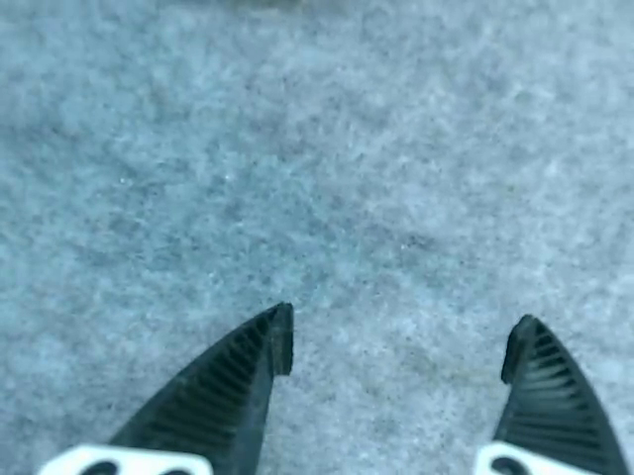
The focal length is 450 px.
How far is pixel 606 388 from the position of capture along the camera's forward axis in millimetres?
129

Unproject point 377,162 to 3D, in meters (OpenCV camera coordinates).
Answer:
(0.013, -0.020, 0.118)

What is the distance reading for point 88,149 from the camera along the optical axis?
0.375ft

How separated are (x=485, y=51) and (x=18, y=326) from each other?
14.2 centimetres

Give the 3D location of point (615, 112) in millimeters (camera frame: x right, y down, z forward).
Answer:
(76, -33, 119)

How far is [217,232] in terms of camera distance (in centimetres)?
11.8

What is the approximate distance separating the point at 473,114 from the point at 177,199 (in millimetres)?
80

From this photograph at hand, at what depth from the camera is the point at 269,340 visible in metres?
0.104

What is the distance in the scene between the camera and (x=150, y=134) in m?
0.114

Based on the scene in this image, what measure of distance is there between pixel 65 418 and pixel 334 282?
0.270ft

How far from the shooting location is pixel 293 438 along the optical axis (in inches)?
4.97

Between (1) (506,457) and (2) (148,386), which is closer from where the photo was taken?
(1) (506,457)

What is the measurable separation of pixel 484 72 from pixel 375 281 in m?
0.061

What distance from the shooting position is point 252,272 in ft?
0.393

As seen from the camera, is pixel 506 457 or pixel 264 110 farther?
pixel 264 110

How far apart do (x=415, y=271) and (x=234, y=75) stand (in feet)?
0.229

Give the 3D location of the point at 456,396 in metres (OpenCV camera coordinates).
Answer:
(0.036, 0.045, 0.127)

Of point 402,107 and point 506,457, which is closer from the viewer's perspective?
point 506,457

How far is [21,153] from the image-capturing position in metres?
0.114

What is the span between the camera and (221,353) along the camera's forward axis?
9.7 centimetres

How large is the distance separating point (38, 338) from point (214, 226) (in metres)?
0.056
